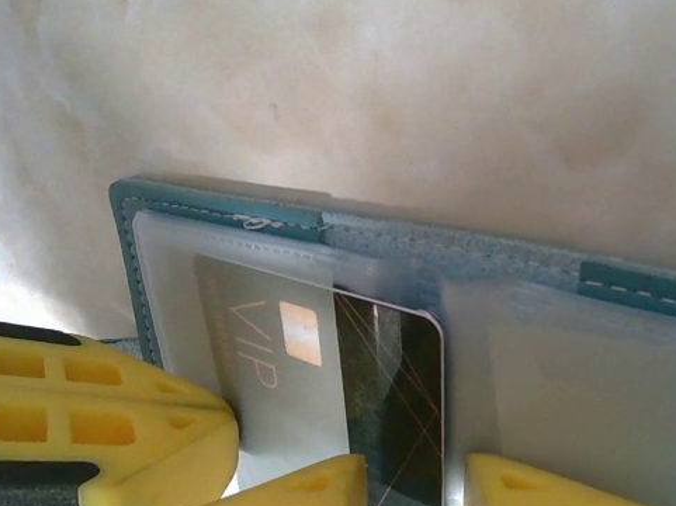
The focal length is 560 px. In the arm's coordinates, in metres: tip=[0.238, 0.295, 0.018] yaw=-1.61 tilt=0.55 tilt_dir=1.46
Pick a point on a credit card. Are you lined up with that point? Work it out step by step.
Credit card: pixel (330, 371)
Going straight down, the gripper lands at: (421, 474)
Error right in the picture ~ -0.019 m
Error up in the picture ~ 0.015 m
Picture right, in the arm's axes = (cos(yaw), sin(yaw)) = (cos(-1.61), sin(-1.61)) = (-0.039, -0.999)
Picture up, in the arm's axes = (-sin(yaw), cos(yaw)) = (0.999, -0.039)
Move = error right * picture right + error up * picture up = -0.019 * (-0.039, -0.999) + 0.015 * (0.999, -0.039) = (0.016, 0.018) m
Goal = tip + move = (0.238, 0.295) + (0.016, 0.018) = (0.254, 0.313) m
Length of the move = sqrt(0.016**2 + 0.018**2) = 0.024 m
Lined up (within 0.02 m)? 0.024 >= 0.02, so no
